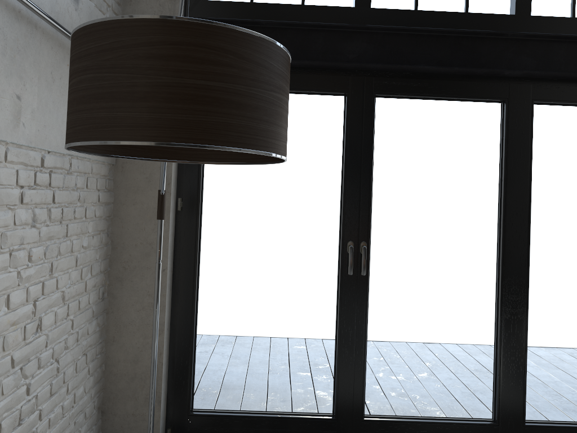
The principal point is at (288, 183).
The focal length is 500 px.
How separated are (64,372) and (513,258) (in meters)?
2.62

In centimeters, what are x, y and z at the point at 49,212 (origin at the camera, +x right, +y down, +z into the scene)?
(-103, 12, 215)

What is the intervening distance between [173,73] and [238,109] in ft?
0.51

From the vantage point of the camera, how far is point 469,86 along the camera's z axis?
315 centimetres

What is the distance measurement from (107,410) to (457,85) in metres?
2.89

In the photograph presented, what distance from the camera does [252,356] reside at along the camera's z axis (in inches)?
194

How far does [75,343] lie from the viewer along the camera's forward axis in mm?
2488

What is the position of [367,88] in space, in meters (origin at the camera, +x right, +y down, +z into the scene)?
(0.50, -0.60, 3.13)

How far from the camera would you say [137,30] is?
1.04 metres

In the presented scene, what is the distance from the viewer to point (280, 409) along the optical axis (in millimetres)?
3701

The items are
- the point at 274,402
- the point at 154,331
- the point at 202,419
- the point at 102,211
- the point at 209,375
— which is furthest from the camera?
the point at 209,375

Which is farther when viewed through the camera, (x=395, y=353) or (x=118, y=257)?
(x=395, y=353)

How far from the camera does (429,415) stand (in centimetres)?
369

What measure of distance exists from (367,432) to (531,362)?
2.85 m

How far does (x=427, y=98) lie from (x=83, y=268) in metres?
2.25

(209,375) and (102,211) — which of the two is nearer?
(102,211)

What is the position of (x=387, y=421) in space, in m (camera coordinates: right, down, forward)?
(0.61, 1.46, 3.08)

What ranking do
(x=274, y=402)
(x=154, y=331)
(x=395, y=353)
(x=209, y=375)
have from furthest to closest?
(x=395, y=353), (x=209, y=375), (x=274, y=402), (x=154, y=331)

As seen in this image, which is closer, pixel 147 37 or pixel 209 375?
pixel 147 37

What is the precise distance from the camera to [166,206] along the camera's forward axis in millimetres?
2961

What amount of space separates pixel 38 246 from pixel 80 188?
46 cm

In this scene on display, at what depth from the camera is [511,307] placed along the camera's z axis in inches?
122

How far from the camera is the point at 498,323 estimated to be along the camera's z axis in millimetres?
3121
